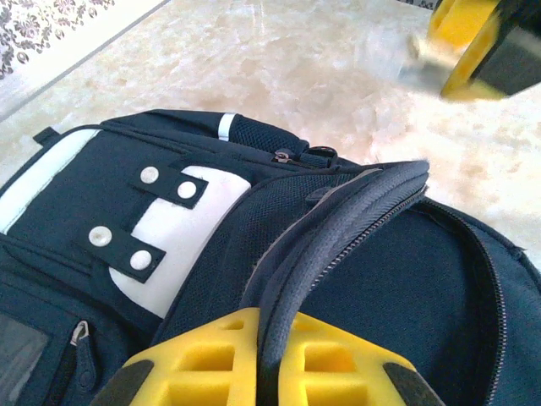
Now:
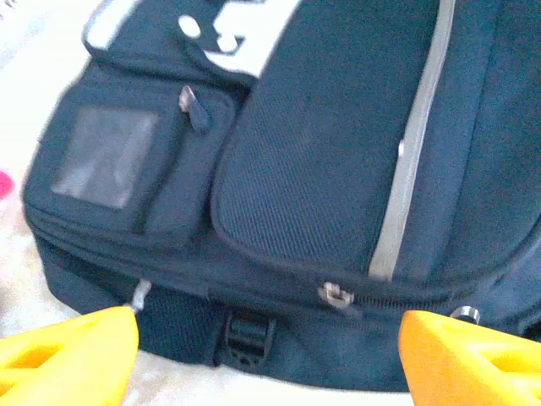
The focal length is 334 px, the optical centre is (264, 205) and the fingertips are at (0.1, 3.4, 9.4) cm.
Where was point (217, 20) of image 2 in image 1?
[136, 227]
